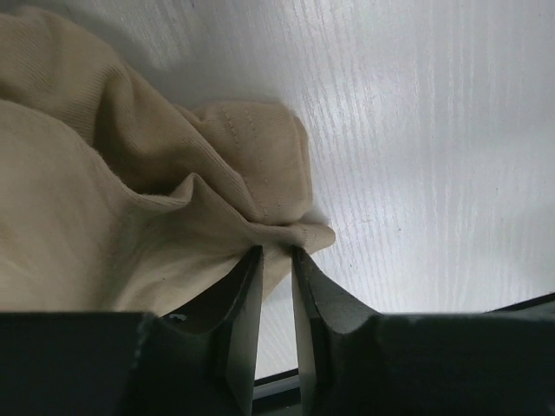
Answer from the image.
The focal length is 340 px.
**Question:** left/right distance from the fingertips to the tan cloth at (131,199)
(in millimeters) Answer in a sentence.
**Answer:** The lateral offset of the tan cloth at (131,199) from the gripper fingertips is 46 millimeters left.

